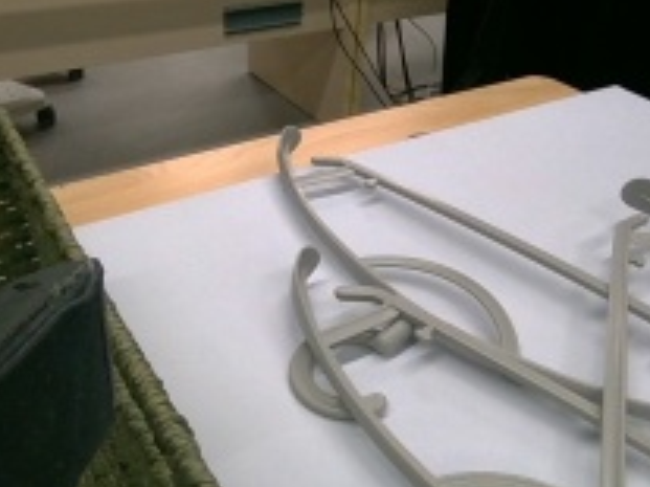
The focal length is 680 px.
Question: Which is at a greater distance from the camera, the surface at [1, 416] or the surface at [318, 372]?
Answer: The surface at [318, 372]

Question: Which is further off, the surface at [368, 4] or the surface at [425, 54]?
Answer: The surface at [425, 54]

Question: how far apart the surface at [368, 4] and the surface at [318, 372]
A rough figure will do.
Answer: 160 centimetres

